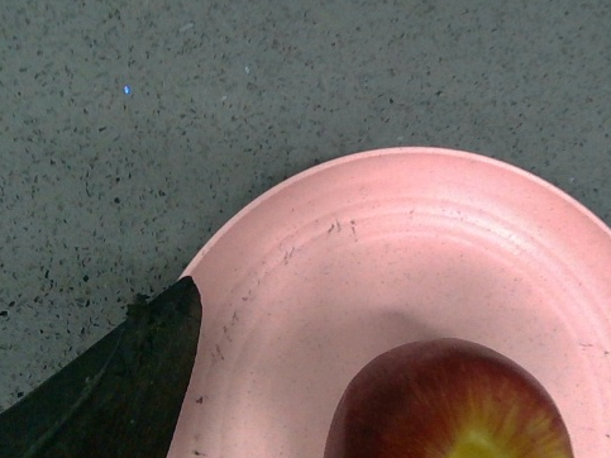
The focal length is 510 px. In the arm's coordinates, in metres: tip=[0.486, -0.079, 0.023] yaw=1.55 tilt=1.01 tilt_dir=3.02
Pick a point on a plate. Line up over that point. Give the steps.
Plate: pixel (380, 249)
Going straight down, the gripper lands at: (333, 379)
Error right in the picture ≈ 0.017 m
Error up in the picture ≈ 0.053 m
Picture right, in the arm's axes = (cos(yaw), sin(yaw)) = (cos(1.55), sin(1.55)) = (0.021, 1.000)
Picture up, in the arm's axes = (-sin(yaw), cos(yaw)) = (-1.000, 0.021)
Move = error right × picture right + error up × picture up = 0.017 × (0.021, 1.000) + 0.053 × (-1.000, 0.021) = (-0.053, 0.018) m
Target = tip + move = (0.486, -0.079) + (-0.053, 0.018) = (0.433, -0.061) m
Length of the move = √((-0.053)² + 0.018²) = 0.056 m
Lined up to begin with (within 0.02 m)? 0.056 ≥ 0.02, so no
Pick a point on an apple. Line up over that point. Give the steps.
Apple: pixel (442, 418)
Going straight down, the gripper lands at: (333, 379)
Error right in the picture ≈ 0.021 m
Error up in the picture ≈ -0.019 m
Picture right, in the arm's axes = (cos(yaw), sin(yaw)) = (cos(1.55), sin(1.55)) = (0.021, 1.000)
Picture up, in the arm's axes = (-sin(yaw), cos(yaw)) = (-1.000, 0.021)
Move = error right × picture right + error up × picture up = 0.021 × (0.021, 1.000) + (-0.019) × (-1.000, 0.021) = (0.019, 0.021) m
Target = tip + move = (0.486, -0.079) + (0.019, 0.021) = (0.505, -0.058) m
Length of the move = √(0.019² + 0.021²) = 0.028 m
Lined up to begin with (within 0.02 m)? 0.028 ≥ 0.02, so no
